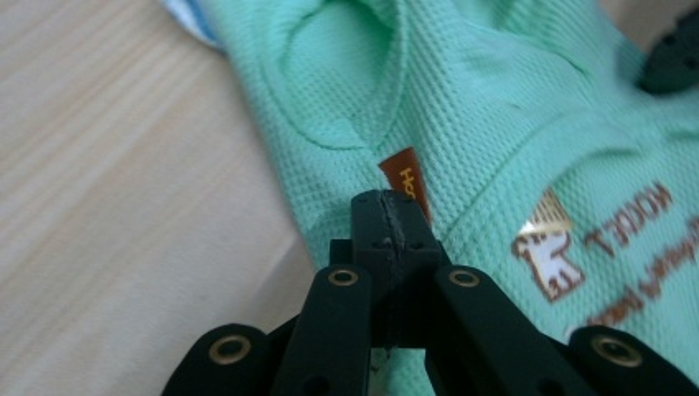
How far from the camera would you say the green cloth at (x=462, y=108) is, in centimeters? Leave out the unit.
10.1

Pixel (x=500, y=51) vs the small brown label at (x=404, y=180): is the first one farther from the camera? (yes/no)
yes

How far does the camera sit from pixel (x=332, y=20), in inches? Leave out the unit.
4.9

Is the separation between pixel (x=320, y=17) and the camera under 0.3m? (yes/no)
yes

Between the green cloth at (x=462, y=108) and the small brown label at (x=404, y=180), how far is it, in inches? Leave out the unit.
1.1

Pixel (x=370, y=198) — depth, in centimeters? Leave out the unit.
9.4

